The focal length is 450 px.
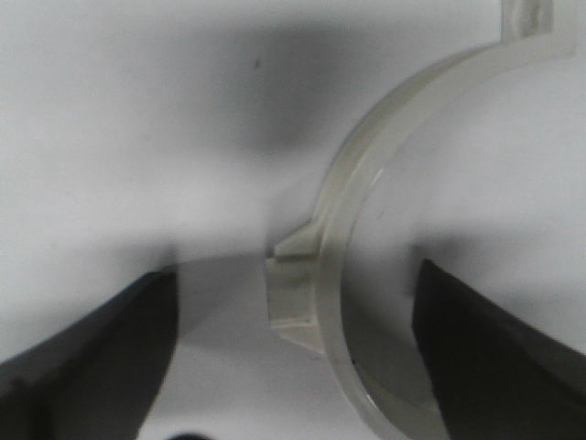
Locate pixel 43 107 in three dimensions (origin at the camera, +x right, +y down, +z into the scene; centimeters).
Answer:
(-6.2, -2.3, 11.2)

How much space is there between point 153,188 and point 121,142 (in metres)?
0.014

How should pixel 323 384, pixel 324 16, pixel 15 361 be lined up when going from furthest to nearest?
1. pixel 323 384
2. pixel 324 16
3. pixel 15 361

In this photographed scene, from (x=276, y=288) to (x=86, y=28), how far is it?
0.258 feet

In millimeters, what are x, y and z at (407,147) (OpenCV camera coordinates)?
(32, -15, 125)

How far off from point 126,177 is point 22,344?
0.180ft

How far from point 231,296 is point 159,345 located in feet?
0.085

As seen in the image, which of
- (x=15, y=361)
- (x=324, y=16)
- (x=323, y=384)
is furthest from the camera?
(x=323, y=384)

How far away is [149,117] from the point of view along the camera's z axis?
115 millimetres

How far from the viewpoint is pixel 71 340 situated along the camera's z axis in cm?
7.9

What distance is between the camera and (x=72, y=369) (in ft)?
0.233

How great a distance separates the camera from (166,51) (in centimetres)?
11.3

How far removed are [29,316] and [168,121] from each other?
0.065 m

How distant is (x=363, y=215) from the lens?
127mm

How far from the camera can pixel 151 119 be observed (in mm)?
115

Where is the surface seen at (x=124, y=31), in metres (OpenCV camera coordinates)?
(-0.041, -0.041, 0.110)

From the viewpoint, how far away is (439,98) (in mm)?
107

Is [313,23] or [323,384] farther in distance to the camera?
[323,384]

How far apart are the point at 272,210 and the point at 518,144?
7.2cm

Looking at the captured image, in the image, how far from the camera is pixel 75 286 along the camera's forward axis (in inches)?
4.80

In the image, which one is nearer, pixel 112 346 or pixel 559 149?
pixel 112 346

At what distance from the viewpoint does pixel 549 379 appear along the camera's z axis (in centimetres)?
7.0
